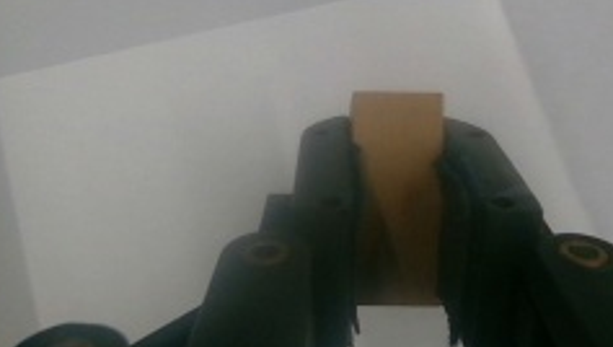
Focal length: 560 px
Does the sheet at pixel (161, 138) appear deeper in the image than the small brown block at pixel (394, 172)? Answer yes or no.
Yes.
Distance of the point at (322, 312) from the lens? Measure in millimeters. Number only.
79
What's the depth to the point at (394, 275)? Measure in millimeters. Number only.
95
